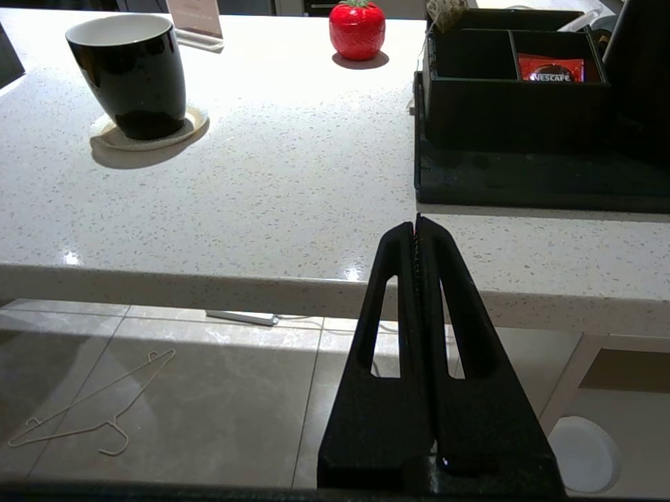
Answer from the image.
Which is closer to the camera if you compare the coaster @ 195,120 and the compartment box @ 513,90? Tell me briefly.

the compartment box

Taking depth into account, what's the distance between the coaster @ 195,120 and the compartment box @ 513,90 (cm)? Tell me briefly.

Roughly 30 cm.

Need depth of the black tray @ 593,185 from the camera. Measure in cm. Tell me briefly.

Around 36 cm.

